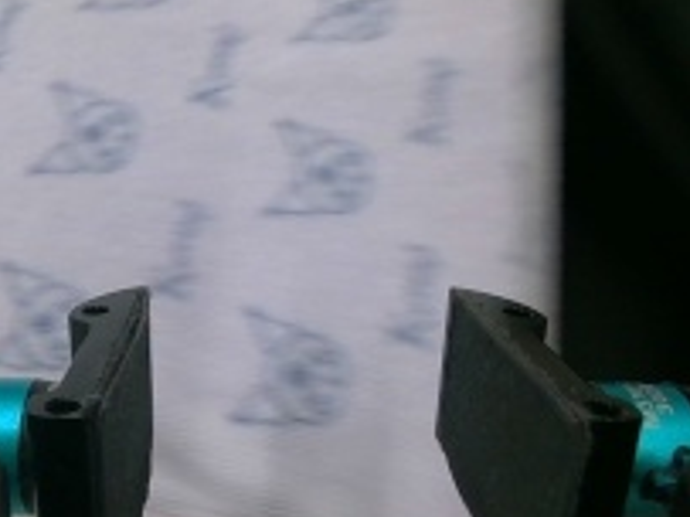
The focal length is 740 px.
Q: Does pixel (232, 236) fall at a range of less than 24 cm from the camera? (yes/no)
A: Yes
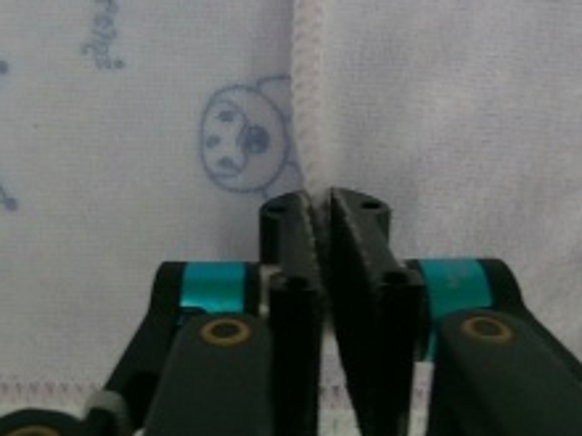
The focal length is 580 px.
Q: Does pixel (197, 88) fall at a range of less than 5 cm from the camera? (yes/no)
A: No
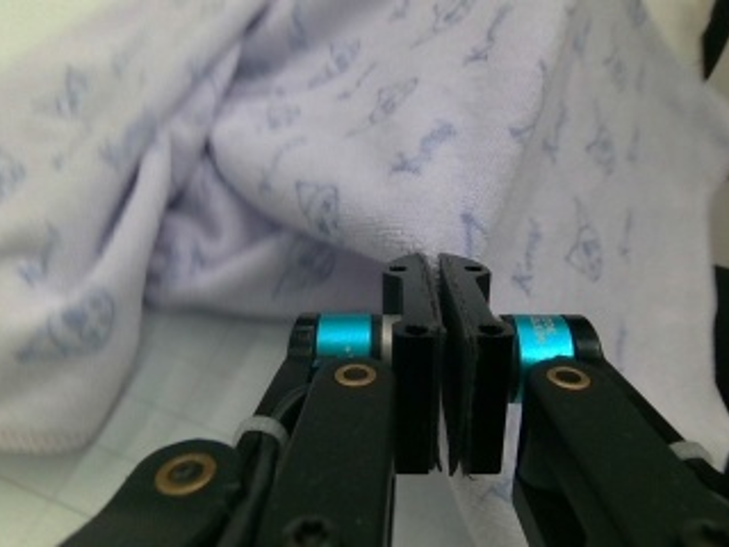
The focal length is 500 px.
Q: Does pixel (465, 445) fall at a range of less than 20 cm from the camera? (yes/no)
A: Yes
